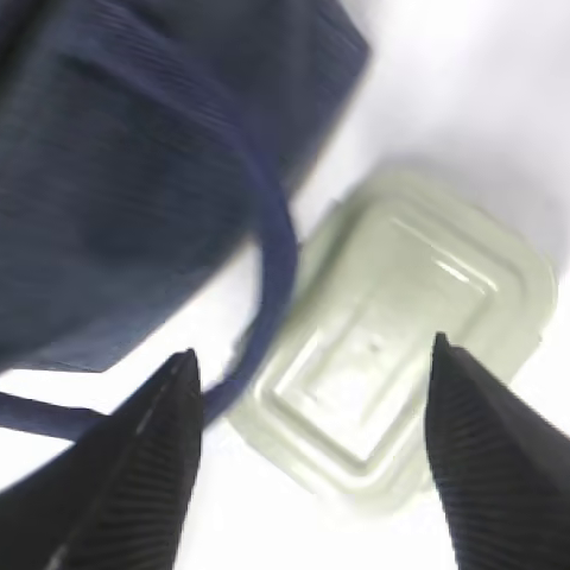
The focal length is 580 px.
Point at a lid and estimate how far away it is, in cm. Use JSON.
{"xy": [400, 346], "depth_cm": 24.8}
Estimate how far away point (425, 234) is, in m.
0.243
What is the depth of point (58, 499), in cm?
7.0
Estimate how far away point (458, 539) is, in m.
0.103
